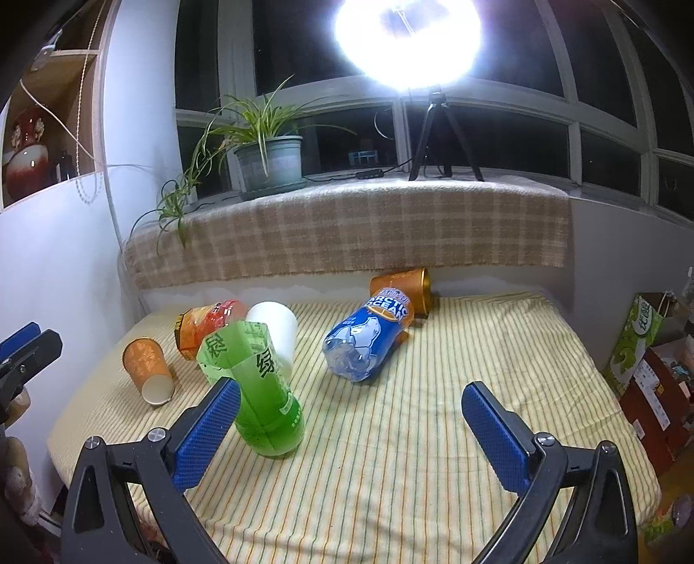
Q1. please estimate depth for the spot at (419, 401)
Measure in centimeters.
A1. 26.2 cm

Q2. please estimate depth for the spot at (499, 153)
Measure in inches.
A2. 36.1 in

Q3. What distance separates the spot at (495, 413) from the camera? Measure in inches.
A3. 3.1 in

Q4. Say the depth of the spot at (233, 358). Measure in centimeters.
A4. 20.5 cm

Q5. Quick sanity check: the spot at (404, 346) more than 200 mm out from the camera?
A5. Yes

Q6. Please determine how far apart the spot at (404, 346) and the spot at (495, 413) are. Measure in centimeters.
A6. 26.8 cm

